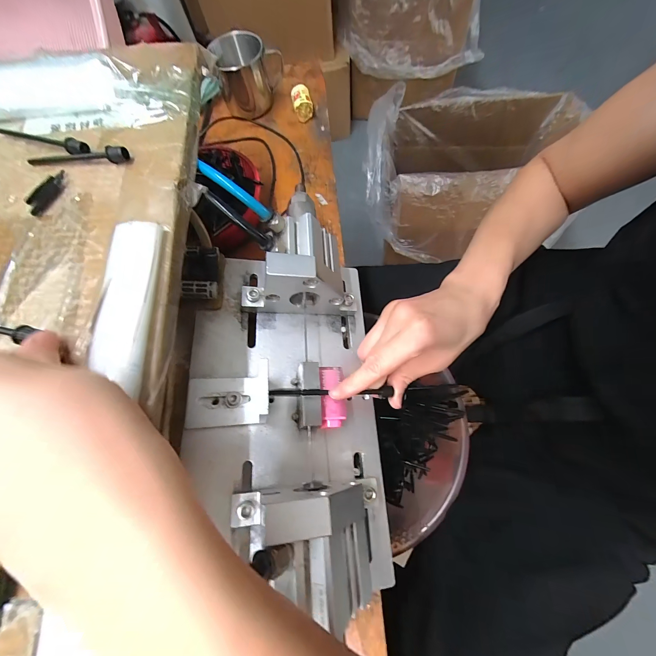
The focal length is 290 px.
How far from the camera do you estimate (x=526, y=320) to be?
349 millimetres

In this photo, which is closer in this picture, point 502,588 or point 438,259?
point 502,588

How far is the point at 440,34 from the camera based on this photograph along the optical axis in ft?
3.426

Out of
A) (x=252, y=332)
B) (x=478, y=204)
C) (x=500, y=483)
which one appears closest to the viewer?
(x=252, y=332)

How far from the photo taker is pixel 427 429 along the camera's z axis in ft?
1.432

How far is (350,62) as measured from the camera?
1109mm

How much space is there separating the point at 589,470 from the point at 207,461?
37.4 centimetres

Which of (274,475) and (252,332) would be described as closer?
(274,475)

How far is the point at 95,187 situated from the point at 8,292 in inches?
3.41

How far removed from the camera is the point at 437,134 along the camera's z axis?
891 mm

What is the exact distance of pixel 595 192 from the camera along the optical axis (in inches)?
10.95

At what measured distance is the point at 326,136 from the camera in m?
0.399

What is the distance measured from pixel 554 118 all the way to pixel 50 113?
1055 millimetres

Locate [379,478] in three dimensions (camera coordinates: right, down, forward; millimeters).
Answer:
(43, 124, 242)

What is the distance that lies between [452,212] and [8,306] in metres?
0.796

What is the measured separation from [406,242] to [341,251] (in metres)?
0.548

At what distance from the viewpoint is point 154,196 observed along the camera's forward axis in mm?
195

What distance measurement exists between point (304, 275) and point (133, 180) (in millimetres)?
135

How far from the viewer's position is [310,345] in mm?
274

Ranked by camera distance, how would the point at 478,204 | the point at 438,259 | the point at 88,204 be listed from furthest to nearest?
1. the point at 438,259
2. the point at 478,204
3. the point at 88,204

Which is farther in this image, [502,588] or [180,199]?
[502,588]

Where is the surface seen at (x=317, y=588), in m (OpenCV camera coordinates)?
(-0.006, 0.139, 0.157)

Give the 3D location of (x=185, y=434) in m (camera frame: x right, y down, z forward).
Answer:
(-0.106, 0.080, 0.219)
